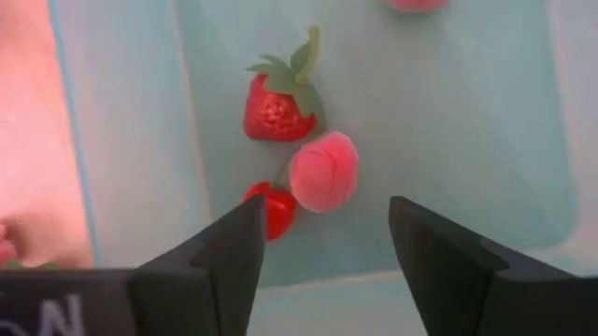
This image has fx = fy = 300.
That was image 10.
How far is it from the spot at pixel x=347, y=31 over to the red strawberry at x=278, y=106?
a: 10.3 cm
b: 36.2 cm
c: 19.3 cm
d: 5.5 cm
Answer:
d
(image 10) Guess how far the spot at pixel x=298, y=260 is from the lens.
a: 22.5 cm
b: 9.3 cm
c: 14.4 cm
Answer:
c
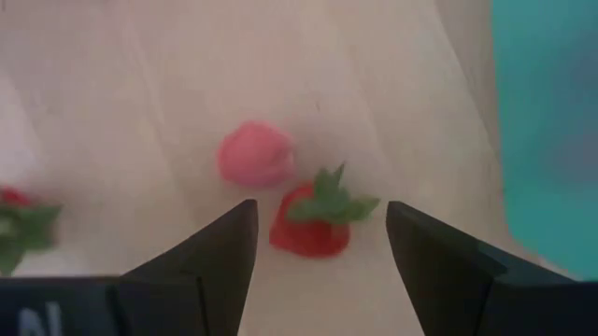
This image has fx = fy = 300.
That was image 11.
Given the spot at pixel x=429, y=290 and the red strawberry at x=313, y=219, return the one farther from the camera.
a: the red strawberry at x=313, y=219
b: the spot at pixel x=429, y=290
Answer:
a
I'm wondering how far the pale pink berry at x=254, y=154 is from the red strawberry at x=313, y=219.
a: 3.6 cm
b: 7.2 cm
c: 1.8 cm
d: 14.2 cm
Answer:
a
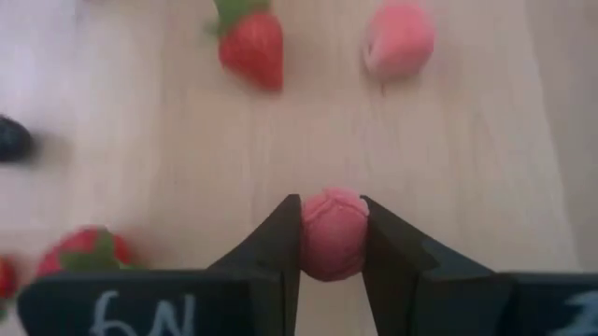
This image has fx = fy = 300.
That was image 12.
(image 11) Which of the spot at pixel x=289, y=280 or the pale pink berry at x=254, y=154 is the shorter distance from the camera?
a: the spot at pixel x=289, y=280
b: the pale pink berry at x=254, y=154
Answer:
b
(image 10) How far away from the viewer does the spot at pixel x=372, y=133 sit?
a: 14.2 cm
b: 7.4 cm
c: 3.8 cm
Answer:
a
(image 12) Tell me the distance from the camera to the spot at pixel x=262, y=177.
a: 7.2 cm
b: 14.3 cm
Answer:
b
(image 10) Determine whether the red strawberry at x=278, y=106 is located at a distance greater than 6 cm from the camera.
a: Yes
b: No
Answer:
a
